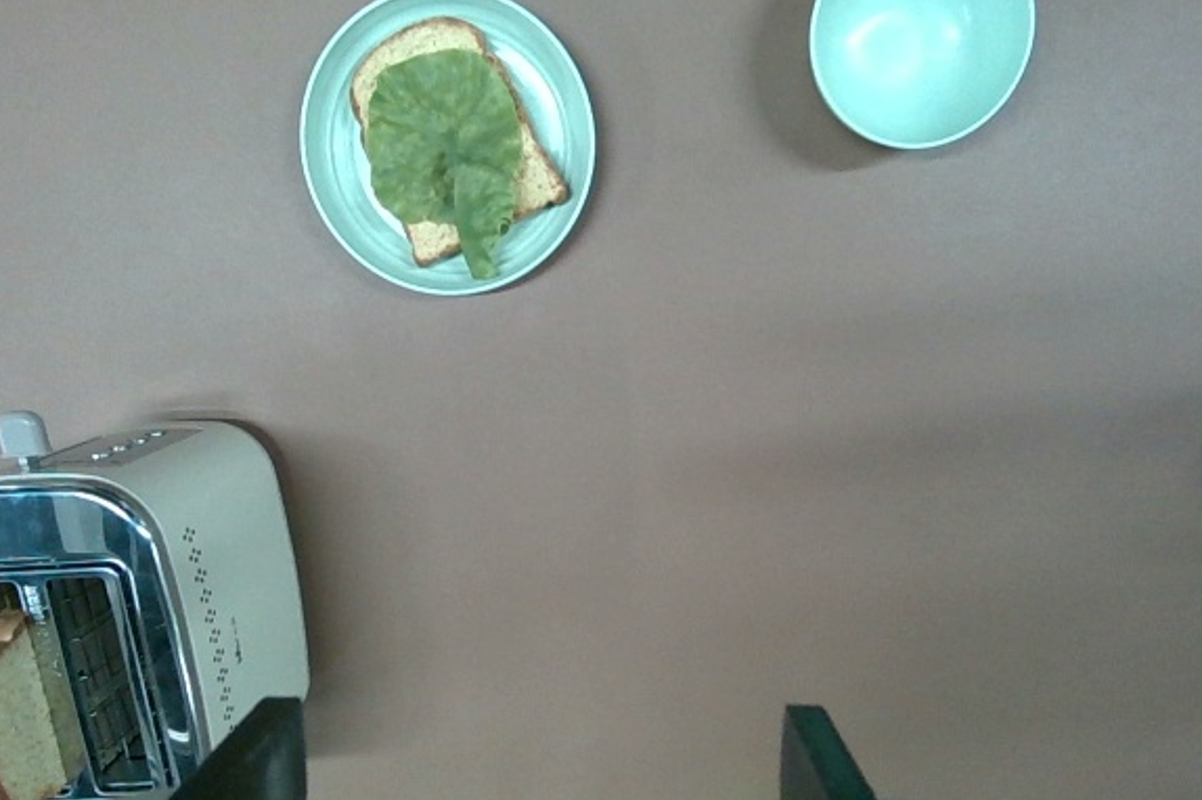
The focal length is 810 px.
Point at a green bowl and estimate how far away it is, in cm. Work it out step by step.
Location: (920, 36)
Edge pixels: (809, 39), (1033, 39)
Span in the image = 1033 - 809 = 224 px
Actual span ≈ 13.4 cm
Distance = focal length × actual span / span in the image = 810 × 13.4 / 224 = 48.5 cm
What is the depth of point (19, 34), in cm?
55.5
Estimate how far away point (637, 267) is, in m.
0.578
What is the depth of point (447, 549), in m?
0.632
